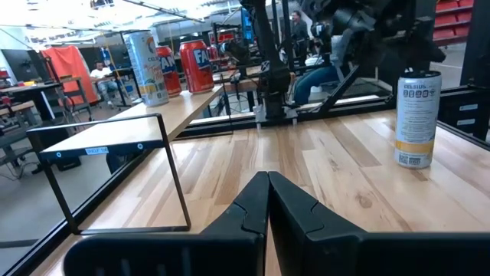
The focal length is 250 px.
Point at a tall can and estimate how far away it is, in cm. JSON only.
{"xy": [138, 41], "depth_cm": 49.5}
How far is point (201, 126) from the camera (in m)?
0.796
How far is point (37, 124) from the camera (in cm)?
322.2
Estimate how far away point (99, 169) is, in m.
2.937
